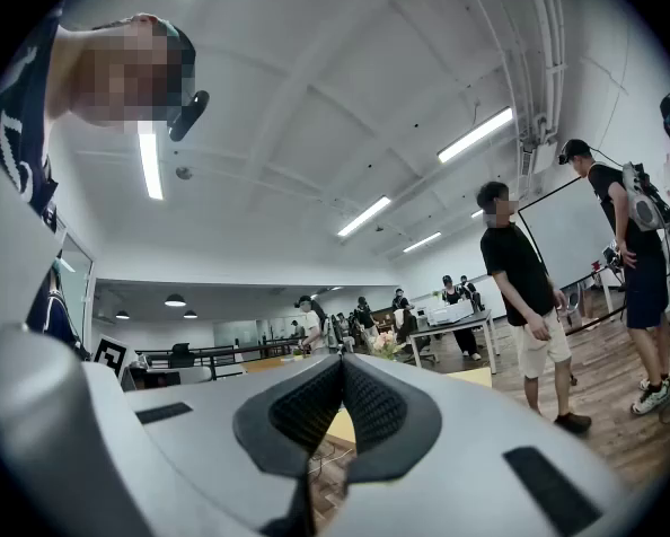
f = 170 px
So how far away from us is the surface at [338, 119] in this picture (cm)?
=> 200.8cm.
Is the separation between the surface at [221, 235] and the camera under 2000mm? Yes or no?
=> No.
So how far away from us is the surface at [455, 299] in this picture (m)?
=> 2.692m.
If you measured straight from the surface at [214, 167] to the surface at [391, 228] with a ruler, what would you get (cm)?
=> 408.3cm.
